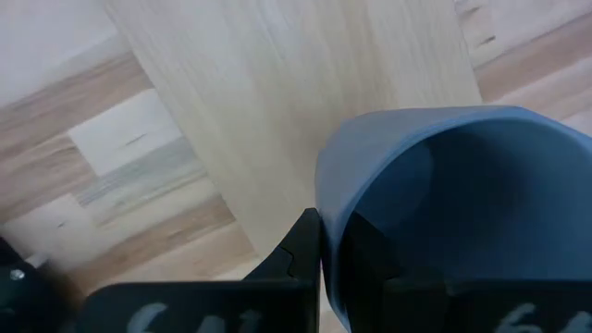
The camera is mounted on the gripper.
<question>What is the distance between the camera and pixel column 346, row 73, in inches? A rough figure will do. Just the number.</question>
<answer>8</answer>
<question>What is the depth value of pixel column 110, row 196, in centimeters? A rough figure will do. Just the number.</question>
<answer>26</answer>
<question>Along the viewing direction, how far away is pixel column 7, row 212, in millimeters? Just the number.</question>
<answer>261</answer>
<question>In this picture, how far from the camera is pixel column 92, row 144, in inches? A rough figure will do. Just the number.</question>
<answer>10</answer>
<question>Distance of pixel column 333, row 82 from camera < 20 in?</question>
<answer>yep</answer>
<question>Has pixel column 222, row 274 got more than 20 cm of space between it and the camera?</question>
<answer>yep</answer>
